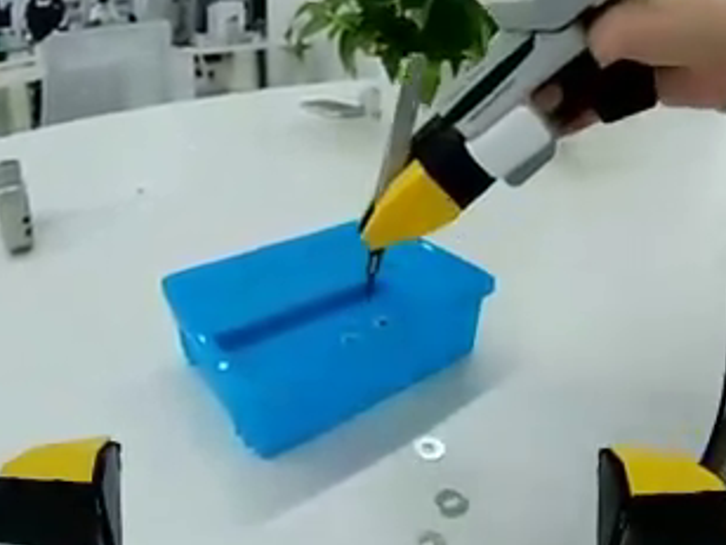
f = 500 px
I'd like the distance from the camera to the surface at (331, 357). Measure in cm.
approximately 22.8 centimeters
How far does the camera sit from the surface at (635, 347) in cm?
approximately 31.1 centimeters
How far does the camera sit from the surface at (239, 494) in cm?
approximately 21.7 centimeters
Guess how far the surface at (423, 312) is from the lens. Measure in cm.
approximately 25.9 centimeters
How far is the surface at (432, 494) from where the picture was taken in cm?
approximately 22.1 centimeters
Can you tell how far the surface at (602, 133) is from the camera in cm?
approximately 85.5 centimeters
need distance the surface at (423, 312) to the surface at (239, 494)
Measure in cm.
approximately 13.1 centimeters
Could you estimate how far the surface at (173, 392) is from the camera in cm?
approximately 27.5 centimeters
